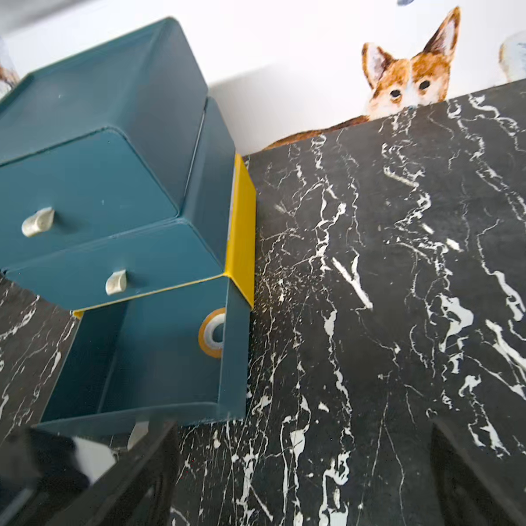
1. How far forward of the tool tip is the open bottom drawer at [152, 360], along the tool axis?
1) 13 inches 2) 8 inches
2)
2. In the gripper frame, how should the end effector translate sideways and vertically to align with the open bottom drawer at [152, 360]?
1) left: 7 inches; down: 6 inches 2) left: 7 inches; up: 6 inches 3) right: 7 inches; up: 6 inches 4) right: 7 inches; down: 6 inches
1)
